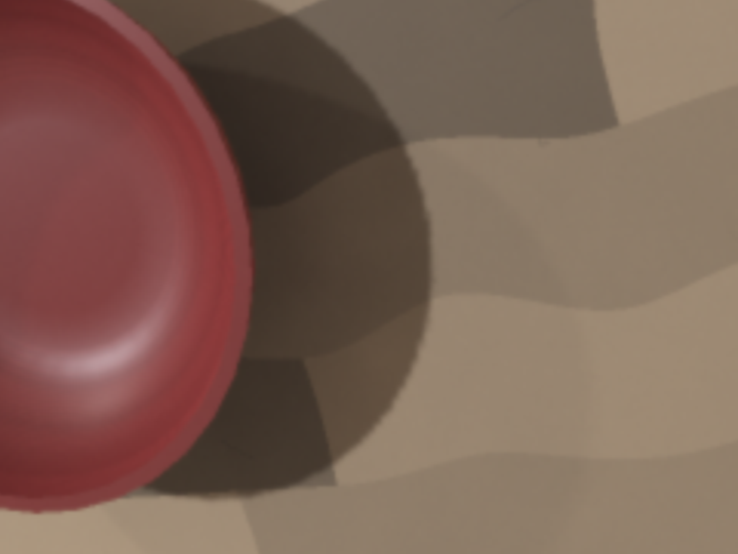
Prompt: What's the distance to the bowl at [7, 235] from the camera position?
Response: About 22.8 cm.

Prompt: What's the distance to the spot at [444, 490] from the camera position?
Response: About 22.3 cm.

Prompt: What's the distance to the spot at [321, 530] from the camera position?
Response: About 23.2 cm.

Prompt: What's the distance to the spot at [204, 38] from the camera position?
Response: About 21.0 cm.

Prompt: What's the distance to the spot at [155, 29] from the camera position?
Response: About 21.2 cm.

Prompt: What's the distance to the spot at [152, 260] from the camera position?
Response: About 22.1 cm.

